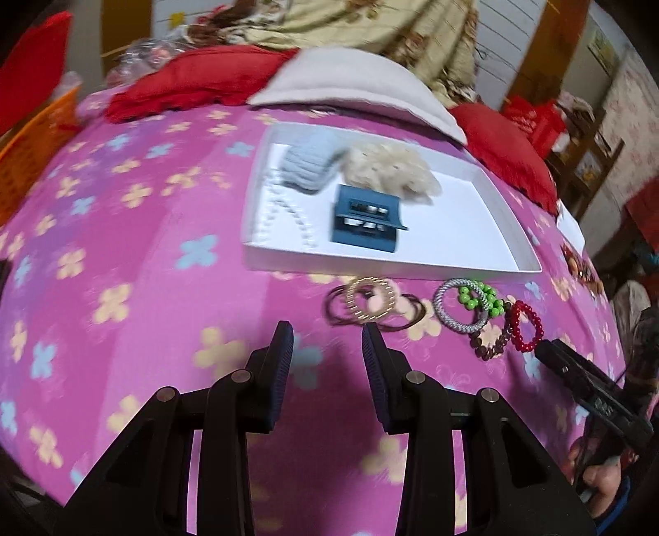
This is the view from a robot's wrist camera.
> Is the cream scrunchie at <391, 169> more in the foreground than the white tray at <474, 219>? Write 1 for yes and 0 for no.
1
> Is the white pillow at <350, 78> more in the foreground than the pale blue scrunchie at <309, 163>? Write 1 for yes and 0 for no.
0
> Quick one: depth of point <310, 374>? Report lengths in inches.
around 6.4 inches
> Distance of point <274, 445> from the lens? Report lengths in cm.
around 13.1 centimetres
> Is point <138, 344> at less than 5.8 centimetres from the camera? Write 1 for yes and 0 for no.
0
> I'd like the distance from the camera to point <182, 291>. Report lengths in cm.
around 17.5 centimetres
